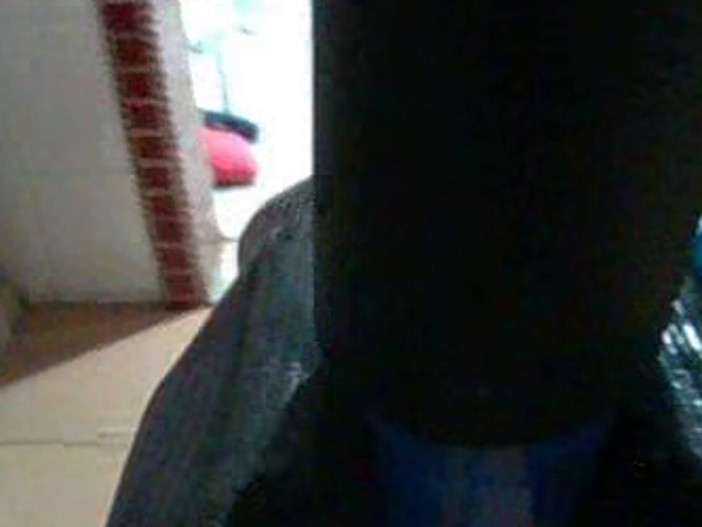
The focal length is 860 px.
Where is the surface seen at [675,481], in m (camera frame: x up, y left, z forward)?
(-0.015, -0.022, 0.061)

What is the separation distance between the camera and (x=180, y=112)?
119.2 cm

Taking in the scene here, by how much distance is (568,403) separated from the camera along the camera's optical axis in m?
0.061

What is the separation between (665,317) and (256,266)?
0.033 m

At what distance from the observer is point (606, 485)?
0.219ft

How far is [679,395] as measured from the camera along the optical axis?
63 mm

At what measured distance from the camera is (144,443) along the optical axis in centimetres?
6.6

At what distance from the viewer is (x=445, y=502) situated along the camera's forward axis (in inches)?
2.66

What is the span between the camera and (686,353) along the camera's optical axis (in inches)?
2.56

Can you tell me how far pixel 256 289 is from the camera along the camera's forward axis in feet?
0.236

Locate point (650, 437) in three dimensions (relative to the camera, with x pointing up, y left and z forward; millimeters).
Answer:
(-12, -21, 63)

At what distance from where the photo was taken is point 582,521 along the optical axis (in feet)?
0.232

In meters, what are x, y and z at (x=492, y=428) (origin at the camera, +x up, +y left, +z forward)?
(-0.011, -0.010, 0.062)
